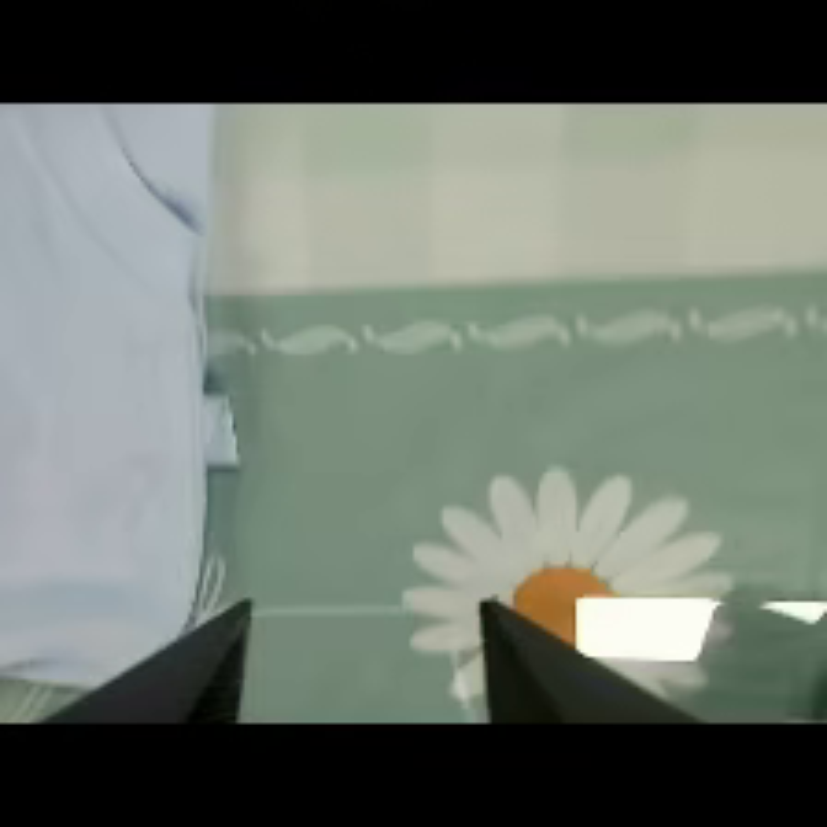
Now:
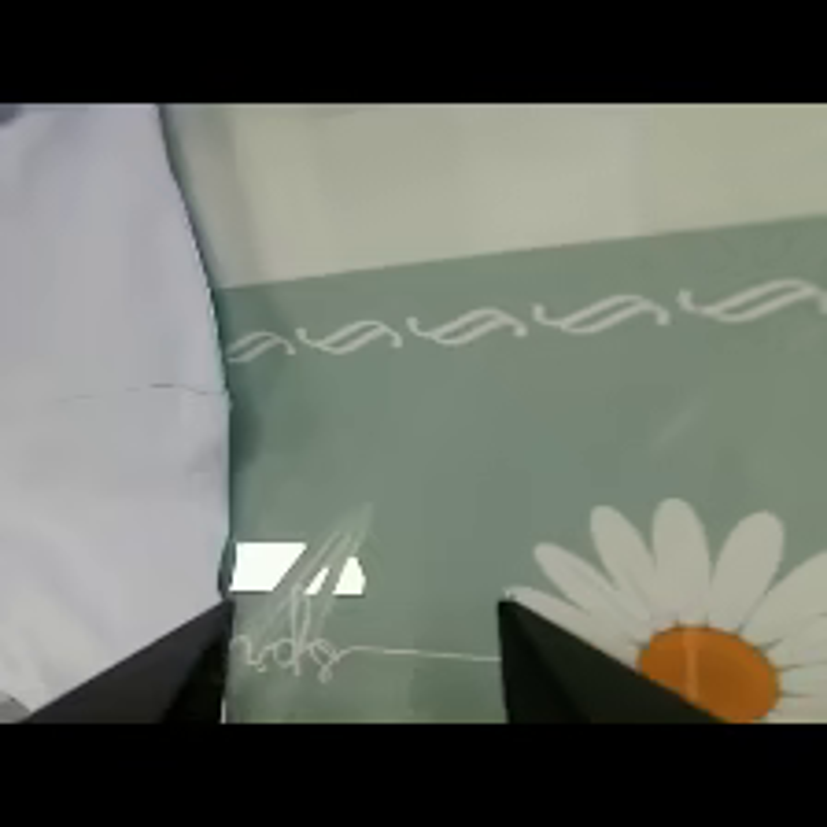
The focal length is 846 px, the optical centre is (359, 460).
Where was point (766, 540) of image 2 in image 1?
[615, 498]
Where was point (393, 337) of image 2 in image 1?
[351, 343]
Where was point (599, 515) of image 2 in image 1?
[500, 483]
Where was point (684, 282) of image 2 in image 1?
[582, 310]
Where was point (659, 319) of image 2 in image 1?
[561, 337]
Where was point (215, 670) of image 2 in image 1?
on the gripper
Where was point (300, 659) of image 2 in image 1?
hidden
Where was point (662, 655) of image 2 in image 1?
[533, 591]
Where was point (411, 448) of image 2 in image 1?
[353, 432]
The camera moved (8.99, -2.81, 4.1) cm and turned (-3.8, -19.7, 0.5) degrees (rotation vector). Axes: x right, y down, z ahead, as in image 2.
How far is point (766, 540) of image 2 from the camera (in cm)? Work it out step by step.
Same point in image 1: (615, 498)
Lens distortion: small
Corrected for the turn = (615, 498) rotated by (3.8, 19.7, -0.5) degrees = (986, 439)
Disparity in x = 986 - 766 = 220 px
Pixels from centre = 986 - 359 = 627 px
Depth = (focal length * move right - pixels from centre * move ahead) / disparity = (846 * 8.99 - 627 * 4.1) / 220 = (7605.54 - 2570.7) / 220 = 5034.84 / 220 = 22.9 cm
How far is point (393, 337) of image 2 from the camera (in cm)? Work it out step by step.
Same point in image 1: (351, 343)
Lens distortion: small
Corrected for the turn = (351, 343) rotated by (3.8, 19.7, -0.5) degrees = (653, 275)
Disparity in x = 653 - 393 = 260 px
Pixels from centre = 653 - 359 = 294 px
Depth = (focal length * move right - pixels from centre * move ahead) / disparity = (846 * 8.99 - 294 * 4.1) / 260 = (7605.54 - 1205.4) / 260 = 6400.14 / 260 = 24.6 cm
